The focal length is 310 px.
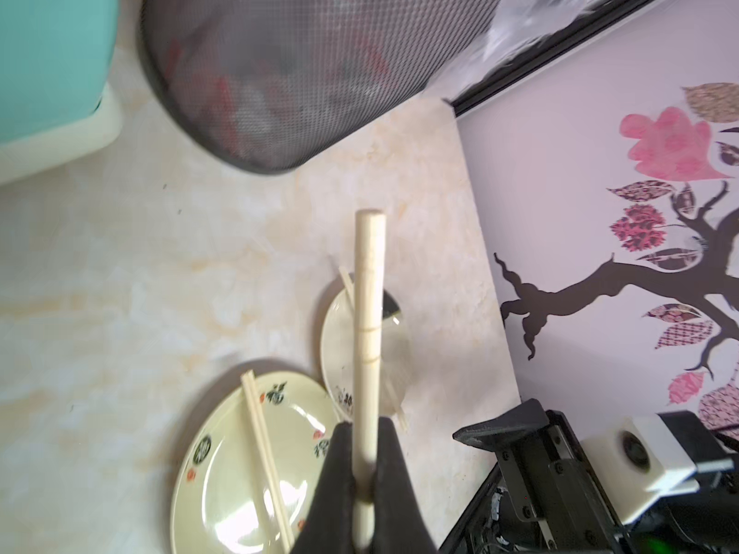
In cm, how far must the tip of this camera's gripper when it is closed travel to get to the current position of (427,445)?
39.2

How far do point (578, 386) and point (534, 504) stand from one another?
0.59 m

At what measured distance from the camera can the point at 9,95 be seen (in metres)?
0.13

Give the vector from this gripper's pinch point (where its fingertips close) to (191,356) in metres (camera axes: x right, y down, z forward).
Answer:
(-0.135, 0.011, 0.141)

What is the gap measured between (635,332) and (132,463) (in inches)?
33.29

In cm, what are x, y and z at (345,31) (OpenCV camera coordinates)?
(-1.4, -13.2, 17.3)

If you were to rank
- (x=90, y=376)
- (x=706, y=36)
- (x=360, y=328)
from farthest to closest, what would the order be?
1. (x=706, y=36)
2. (x=90, y=376)
3. (x=360, y=328)

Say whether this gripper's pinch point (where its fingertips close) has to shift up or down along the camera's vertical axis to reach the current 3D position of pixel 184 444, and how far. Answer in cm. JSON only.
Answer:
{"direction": "down", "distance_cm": 6.7}

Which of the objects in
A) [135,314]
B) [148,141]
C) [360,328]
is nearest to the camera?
[360,328]

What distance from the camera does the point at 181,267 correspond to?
0.24 m

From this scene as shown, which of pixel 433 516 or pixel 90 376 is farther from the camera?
pixel 433 516

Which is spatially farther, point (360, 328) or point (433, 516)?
point (433, 516)

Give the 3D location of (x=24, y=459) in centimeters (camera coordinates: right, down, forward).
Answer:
(-19.1, 9.4, 16.7)

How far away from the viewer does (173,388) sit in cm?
22.5

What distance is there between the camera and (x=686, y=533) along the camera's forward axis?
250 mm

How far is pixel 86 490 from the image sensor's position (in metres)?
0.18

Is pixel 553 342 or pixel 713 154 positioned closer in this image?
pixel 713 154

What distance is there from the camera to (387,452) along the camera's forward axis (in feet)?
0.27

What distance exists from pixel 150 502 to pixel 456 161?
730 millimetres

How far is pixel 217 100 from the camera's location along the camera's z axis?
0.763 ft

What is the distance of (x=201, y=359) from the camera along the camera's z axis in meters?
0.24

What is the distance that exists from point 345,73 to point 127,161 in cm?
17.6

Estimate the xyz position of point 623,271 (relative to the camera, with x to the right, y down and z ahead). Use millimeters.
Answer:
(529, -13, 671)

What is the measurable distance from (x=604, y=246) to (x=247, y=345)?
0.75 metres

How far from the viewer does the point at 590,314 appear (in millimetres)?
713

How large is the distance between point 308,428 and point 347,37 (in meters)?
0.30

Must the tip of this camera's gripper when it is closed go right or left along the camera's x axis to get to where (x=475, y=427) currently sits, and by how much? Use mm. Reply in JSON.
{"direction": "right", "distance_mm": 88}
